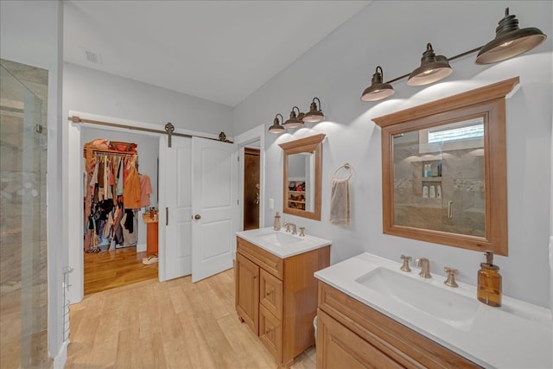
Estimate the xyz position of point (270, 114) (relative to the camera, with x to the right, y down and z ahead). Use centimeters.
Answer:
(-8, -89, 254)

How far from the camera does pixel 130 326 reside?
6.24ft

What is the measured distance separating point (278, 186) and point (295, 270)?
109cm

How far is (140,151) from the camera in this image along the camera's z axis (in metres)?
4.05

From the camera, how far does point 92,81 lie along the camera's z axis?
232 cm

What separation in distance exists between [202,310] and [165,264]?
983 millimetres

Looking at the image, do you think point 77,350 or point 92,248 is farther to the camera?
point 92,248

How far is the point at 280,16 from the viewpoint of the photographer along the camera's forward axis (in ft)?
5.27

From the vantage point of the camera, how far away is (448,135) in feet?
3.64

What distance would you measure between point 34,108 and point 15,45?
16.5 inches

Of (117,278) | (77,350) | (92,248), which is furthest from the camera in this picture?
(92,248)

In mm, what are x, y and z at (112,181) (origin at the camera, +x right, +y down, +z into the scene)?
(-3161, -50, 3854)

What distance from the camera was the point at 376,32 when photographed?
144 cm

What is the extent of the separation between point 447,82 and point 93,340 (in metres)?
3.23

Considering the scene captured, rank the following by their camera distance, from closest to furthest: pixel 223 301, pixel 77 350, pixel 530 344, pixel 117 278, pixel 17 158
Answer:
pixel 530 344
pixel 17 158
pixel 77 350
pixel 223 301
pixel 117 278

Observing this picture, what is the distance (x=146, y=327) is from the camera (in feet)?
6.21

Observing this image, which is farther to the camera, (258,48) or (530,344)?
(258,48)

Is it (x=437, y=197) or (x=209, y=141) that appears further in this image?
(x=209, y=141)

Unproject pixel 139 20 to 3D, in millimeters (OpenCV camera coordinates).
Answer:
(-1124, -1348, 1639)

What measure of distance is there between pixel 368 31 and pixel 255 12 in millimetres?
882

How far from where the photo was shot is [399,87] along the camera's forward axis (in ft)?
4.33

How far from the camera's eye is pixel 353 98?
159 cm

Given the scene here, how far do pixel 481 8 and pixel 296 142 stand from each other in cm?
142
